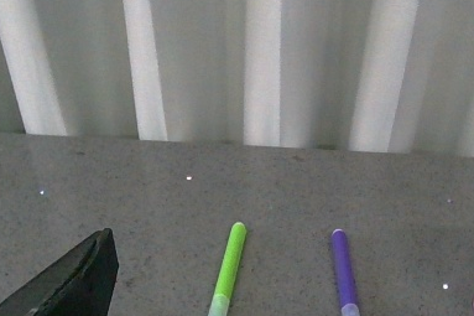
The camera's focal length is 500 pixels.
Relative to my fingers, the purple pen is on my right.
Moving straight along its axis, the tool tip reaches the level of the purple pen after 24.2 cm.
